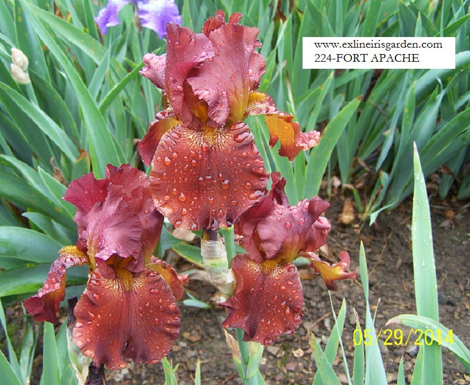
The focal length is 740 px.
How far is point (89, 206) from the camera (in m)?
0.546
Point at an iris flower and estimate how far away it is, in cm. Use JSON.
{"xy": [212, 125], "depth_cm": 49.5}
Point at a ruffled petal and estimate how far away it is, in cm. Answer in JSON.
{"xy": [207, 176], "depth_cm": 48.5}
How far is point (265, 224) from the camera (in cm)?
53.5
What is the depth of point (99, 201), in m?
0.540
